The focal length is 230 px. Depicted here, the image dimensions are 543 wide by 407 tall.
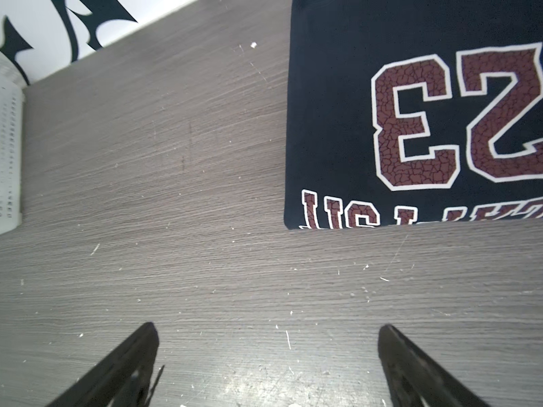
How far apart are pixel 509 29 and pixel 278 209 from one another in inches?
9.42

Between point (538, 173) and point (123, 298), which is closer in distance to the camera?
point (538, 173)

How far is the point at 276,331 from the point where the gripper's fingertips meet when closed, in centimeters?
16.2

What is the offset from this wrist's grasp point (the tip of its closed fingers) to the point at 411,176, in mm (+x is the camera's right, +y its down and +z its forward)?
(109, -71, 85)

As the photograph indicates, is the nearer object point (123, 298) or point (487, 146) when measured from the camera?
point (487, 146)

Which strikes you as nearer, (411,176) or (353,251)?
(411,176)

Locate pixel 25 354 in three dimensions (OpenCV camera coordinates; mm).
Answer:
(-426, 245, 402)

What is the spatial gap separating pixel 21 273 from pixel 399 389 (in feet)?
2.064

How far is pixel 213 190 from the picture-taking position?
293mm

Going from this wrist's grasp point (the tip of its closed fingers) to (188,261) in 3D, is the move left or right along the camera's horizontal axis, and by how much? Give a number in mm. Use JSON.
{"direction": "left", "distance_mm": 107}

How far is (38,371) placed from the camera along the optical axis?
0.382 meters

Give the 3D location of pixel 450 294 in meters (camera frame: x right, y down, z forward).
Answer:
(0.150, 0.071, 0.188)

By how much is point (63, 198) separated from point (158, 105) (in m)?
0.248

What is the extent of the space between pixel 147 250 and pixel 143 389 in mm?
270

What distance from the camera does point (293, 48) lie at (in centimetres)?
25.0

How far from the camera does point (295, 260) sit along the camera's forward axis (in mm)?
241

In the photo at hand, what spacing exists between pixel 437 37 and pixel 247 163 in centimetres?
21.1

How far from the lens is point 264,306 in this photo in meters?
0.247

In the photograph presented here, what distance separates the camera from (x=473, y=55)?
0.182 meters

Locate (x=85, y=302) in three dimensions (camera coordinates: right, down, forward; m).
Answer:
(-0.290, 0.144, 0.360)

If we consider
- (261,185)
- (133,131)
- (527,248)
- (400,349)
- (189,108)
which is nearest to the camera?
(400,349)

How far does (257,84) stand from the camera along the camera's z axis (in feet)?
0.949

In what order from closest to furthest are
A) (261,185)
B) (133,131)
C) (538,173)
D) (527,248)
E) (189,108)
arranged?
(538,173), (527,248), (261,185), (189,108), (133,131)

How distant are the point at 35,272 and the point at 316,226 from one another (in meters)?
0.524

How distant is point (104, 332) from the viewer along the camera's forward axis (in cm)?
33.6

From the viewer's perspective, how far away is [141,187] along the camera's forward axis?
13.53 inches

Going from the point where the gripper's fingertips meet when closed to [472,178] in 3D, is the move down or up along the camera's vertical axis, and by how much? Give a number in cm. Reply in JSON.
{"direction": "up", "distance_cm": 6.8}
